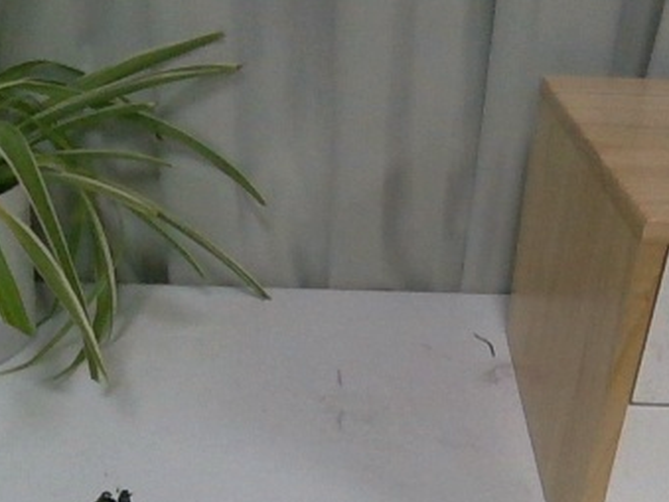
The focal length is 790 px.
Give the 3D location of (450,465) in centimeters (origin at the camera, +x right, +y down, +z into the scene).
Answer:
(7.5, 13.8, 49.6)

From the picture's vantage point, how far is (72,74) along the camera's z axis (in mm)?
636

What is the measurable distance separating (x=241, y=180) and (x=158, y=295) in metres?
0.133

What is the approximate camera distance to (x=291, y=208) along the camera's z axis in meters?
0.682

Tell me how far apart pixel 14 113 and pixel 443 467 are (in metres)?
0.406

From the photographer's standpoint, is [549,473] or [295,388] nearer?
[549,473]

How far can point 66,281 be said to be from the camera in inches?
19.30

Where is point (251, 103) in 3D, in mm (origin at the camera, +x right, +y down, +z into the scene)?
(-65, -114, 641)

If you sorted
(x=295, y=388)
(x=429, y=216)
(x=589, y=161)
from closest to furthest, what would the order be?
(x=589, y=161), (x=295, y=388), (x=429, y=216)

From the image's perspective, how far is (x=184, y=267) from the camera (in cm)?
72.0

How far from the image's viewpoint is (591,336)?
0.384 meters

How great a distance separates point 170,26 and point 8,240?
0.665 feet

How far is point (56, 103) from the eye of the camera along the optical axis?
1.981 ft

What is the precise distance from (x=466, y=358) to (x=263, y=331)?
0.548 ft

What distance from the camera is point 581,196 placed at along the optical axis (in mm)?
423

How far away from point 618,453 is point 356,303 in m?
0.351

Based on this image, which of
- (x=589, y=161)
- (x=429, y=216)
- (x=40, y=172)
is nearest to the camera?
(x=589, y=161)

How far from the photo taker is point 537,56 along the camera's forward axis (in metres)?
0.590

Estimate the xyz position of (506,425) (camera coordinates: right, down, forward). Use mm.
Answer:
(119, 121, 532)

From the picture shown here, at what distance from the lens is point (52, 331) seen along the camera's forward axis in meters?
0.633

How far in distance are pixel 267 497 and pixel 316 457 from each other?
4.7 centimetres

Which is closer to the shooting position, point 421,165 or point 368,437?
point 368,437
